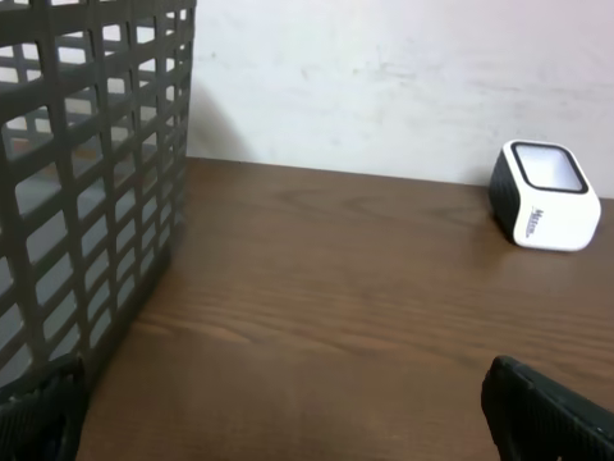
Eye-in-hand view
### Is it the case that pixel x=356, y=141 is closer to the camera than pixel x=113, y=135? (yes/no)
No

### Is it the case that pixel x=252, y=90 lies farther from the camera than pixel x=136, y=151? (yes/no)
Yes

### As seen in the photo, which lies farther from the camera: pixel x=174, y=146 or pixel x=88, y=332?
Pixel x=174, y=146

